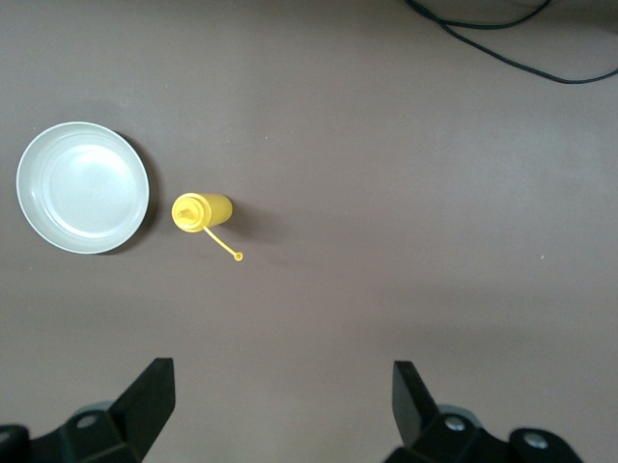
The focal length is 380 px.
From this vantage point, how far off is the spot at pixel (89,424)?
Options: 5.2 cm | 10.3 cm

10.3 cm

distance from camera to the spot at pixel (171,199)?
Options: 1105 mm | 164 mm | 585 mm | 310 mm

585 mm

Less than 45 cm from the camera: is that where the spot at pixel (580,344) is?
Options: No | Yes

No

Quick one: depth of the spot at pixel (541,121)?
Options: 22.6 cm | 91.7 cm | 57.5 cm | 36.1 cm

57.5 cm

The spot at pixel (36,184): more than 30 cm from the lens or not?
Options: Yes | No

Yes

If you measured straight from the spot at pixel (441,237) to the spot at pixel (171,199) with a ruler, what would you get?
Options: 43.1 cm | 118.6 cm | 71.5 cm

43.1 cm

